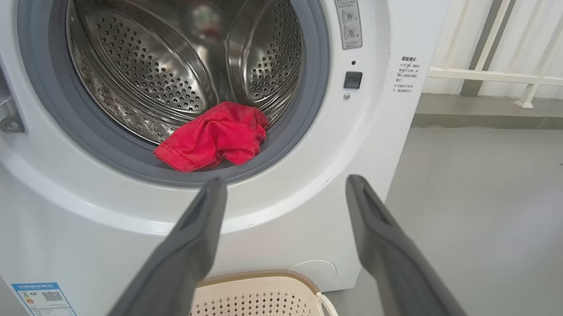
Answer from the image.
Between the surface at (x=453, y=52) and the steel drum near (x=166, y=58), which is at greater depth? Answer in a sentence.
Looking at the surface at (x=453, y=52) and the steel drum near (x=166, y=58), the one further back is the surface at (x=453, y=52).
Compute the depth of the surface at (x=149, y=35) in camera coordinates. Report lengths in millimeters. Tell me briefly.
The depth of the surface at (x=149, y=35) is 649 millimeters.
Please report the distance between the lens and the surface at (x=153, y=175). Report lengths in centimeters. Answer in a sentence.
Along the camera's viewing axis, the surface at (x=153, y=175) is 41.2 centimeters out.
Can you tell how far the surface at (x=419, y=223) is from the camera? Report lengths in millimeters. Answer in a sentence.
From the viewpoint of this photo, the surface at (x=419, y=223) is 835 millimeters away.
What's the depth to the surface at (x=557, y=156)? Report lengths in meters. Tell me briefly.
The surface at (x=557, y=156) sits 1.236 meters from the camera.
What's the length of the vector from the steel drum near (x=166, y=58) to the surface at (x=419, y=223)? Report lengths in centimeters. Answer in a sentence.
The 3D distance between the steel drum near (x=166, y=58) and the surface at (x=419, y=223) comes to 78.3 centimeters.
